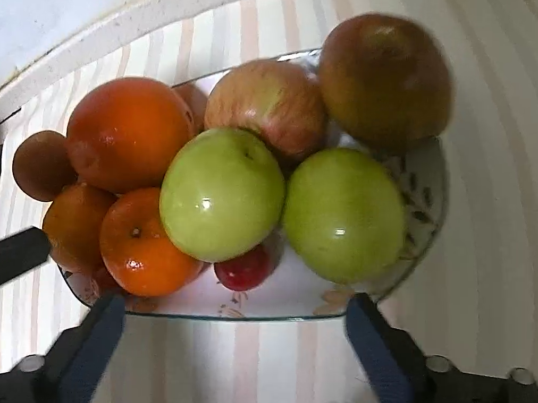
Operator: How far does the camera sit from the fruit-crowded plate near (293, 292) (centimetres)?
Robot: approximately 16.5cm
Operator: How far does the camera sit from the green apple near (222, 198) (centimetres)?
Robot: approximately 12.6cm
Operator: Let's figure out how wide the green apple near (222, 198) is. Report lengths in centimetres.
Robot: approximately 5.6cm
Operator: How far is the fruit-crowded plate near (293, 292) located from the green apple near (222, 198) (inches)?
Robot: approximately 2.8in
